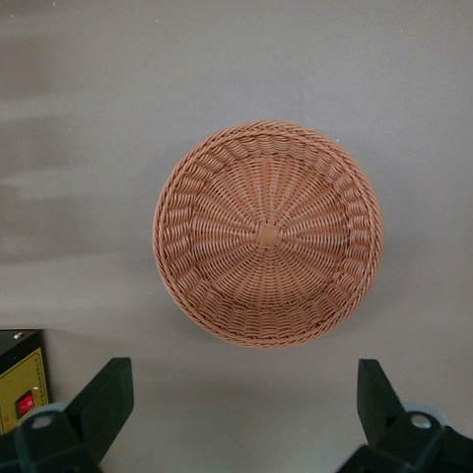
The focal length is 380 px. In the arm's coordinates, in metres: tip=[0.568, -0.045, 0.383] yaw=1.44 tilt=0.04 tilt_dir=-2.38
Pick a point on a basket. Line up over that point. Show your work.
Basket: pixel (267, 234)
Where the gripper would land: (274, 242)
Gap right in the picture ≈ -0.009 m
Gap up in the picture ≈ 0.011 m
Picture right, in the arm's axes = (cos(yaw), sin(yaw)) = (cos(1.44), sin(1.44)) = (0.130, 0.991)
Picture up, in the arm's axes = (-sin(yaw), cos(yaw)) = (-0.991, 0.130)
Move = gap right × picture right + gap up × picture up = -0.009 × (0.130, 0.991) + 0.011 × (-0.991, 0.130) = (-0.012, -0.007) m
New position = tip + move = (0.568, -0.045) + (-0.012, -0.007) = (0.556, -0.052) m
Distance to move = √((-0.012)² + (-0.007)²) = 0.014 m
Lined up before moving (within 0.02 m)? 0.014 < 0.02, so yes
